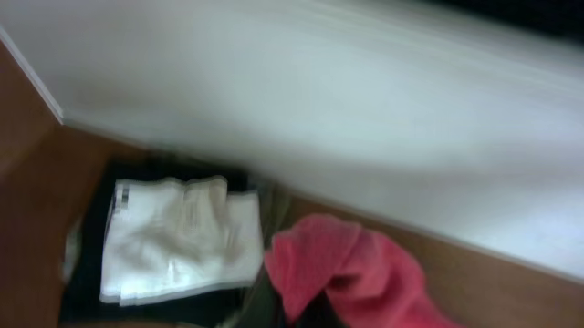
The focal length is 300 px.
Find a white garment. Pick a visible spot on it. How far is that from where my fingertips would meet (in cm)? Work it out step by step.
Where the fingertips would meet: pixel (290, 269), depth ~ 9.5 cm
White garment: pixel (183, 250), depth ~ 43.2 cm
Ahead = object depth - fingertip depth = 43.2 - 9.5 = 33.7 cm
Right of the fingertips ~ -15.9 cm
Down from the fingertips ~ 9.1 cm
Distance = sqrt(ahead**2 + right**2 + down**2) = sqrt(33.7**2 + (-15.9)**2 + 9.1**2) = 38.4 cm
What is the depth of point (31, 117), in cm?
57.8
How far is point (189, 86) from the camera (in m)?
0.476
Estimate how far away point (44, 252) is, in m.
0.482
